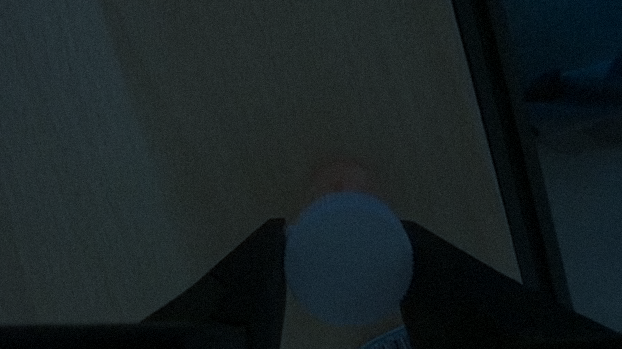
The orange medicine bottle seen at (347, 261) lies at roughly 9 centimeters from the camera.
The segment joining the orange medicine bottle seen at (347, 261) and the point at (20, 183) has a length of 13 centimeters.
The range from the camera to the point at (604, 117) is 59 centimeters.
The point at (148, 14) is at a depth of 15 centimeters.
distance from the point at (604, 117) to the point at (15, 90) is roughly 66 centimeters
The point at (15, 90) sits 15 centimeters from the camera.
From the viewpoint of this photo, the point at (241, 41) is 15 centimeters away.
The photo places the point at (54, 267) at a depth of 16 centimeters.
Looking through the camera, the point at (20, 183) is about 15 centimeters away.
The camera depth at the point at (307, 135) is 15 centimeters.
